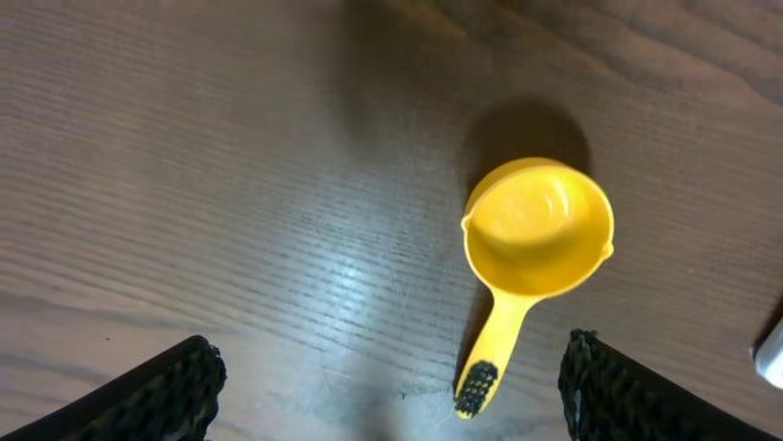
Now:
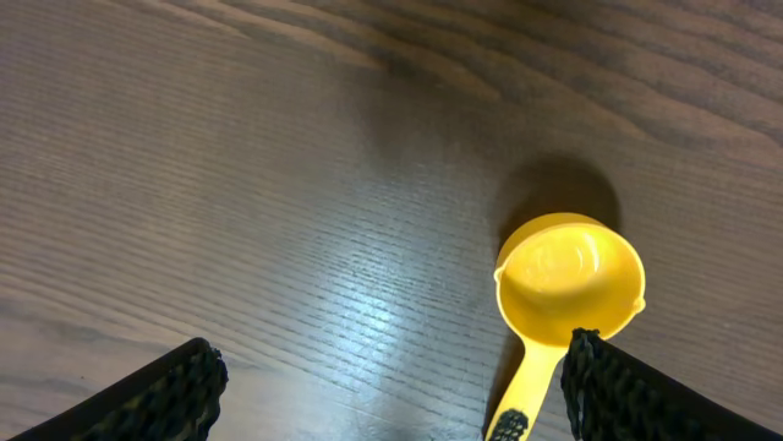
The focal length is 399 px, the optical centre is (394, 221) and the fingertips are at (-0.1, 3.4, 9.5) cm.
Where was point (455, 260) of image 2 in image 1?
[423, 212]
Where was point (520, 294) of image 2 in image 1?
[489, 245]
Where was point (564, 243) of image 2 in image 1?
[533, 190]
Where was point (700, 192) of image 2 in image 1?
[670, 137]
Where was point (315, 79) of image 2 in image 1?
[269, 16]
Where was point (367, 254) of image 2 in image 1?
[331, 208]
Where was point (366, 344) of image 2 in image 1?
[333, 303]
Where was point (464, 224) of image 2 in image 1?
[430, 174]
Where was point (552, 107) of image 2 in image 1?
[522, 47]
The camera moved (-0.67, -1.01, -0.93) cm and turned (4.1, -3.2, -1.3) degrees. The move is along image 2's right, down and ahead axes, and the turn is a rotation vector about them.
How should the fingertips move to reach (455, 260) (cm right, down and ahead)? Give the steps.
In image 1: (423, 212)
Lens distortion: small
Corrected for the turn = (423, 212) rotated by (-4.1, 3.2, 1.3) degrees = (445, 242)
Disparity in y = 242 − 260 = -18 px
Pixels from centre = 242 − 221 = 21 px
Depth = (focal length × move down − pixels from centre × move ahead) / disparity = (399 × (-1.01) − 21 × (-0.93)) / (-18) = (-402.99 − (-19.53)) / (-18) = -383.46 / (-18) = 21.3 cm
Right of the camera = (x − centre x) × depth / focal length = (455 − 394) × 21.3 / 399 = 3.3 cm
Down from the camera = (y − centre y) × depth / focal length = (260 − 221) × 21.3 / 399 = 2.1 cm
Offset = (right, down, depth) − fingertips = (3.3, 2.1, 21.3) − (-0.1, 3.4, 9.5) = (3.4, -1.3, 11.8) cm
Would the fingertips close on that exact spot? no
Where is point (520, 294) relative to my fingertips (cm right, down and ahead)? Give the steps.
In image 1: (489, 245)
Lens distortion: small
Corrected for the turn = (489, 245) rotated by (-4.1, 3.2, 1.3) degrees = (513, 277)
Disparity in y = 277 − 294 = -17 px
Pixels from centre = 277 − 221 = 56 px
Depth = (focal length × move down − pixels from centre × move ahead) / disparity = (399 × (-1.01) − 56 × (-0.93)) / (-17) = (-402.99 − (-52.08)) / (-17) = -350.91 / (-17) = 20.6 cm
Right of the camera = (x − centre x) × depth / focal length = (520 − 394) × 20.6 / 399 = 6.5 cm
Down from the camera = (y − centre y) × depth / focal length = (294 − 221) × 20.6 / 399 = 3.8 cm
Offset = (right, down, depth) − fingertips = (6.5, 3.8, 20.6) − (-0.1, 3.4, 9.5) = (6.6, 0.4, 11.1) cm
Would the fingertips close on that exact spot? no
